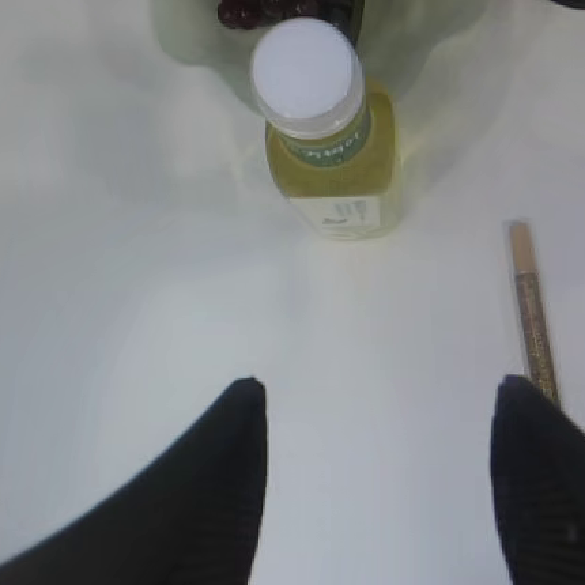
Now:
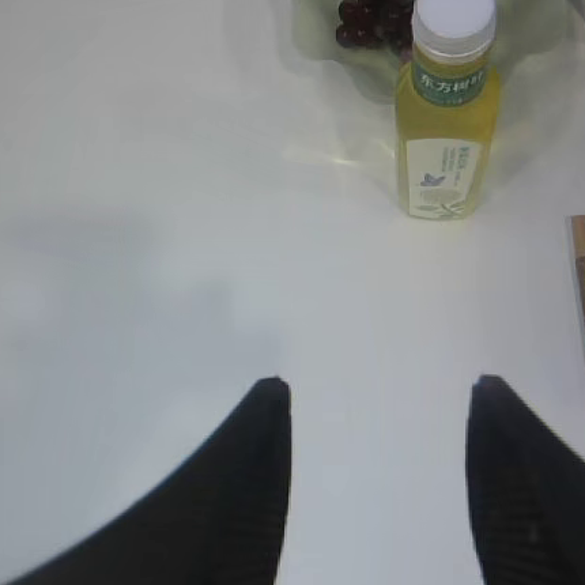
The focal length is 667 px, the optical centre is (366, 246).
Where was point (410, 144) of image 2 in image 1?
[297, 201]
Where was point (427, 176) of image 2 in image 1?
[327, 219]
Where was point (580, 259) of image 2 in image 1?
[519, 276]
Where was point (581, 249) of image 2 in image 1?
[521, 265]
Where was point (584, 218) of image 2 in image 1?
[524, 228]
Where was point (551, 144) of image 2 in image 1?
[484, 133]
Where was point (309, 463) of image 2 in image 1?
hidden
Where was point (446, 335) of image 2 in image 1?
[374, 375]
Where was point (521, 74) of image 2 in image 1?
[446, 44]
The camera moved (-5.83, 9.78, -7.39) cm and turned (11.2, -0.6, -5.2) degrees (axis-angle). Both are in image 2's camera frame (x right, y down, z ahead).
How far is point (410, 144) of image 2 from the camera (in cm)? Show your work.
Same point in image 1: (297, 201)
Lens distortion: small
Without the rotation = (297, 201) rotated by (-11.2, 0.6, 5.2) degrees = (302, 326)
Shift in y = 326 - 144 = 182 px
Pixels from centre = 326 - 246 = 80 px
Depth = (focal length * move down - pixels from centre * move ahead) / shift = (667 * 9.78 - 80 * (-7.39)) / 182 = (6523.26 - (-591.2)) / 182 = 7114.46 / 182 = 39.1 cm
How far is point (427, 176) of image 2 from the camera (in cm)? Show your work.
Same point in image 1: (327, 219)
Lens distortion: small
Without the rotation = (327, 219) rotated by (-11.2, 0.6, 5.2) degrees = (330, 347)
Shift in y = 347 - 176 = 171 px
Pixels from centre = 347 - 246 = 101 px
Depth = (focal length * move down - pixels from centre * move ahead) / shift = (667 * 9.78 - 101 * (-7.39)) / 171 = (6523.26 - (-746.39)) / 171 = 7269.65 / 171 = 42.5 cm
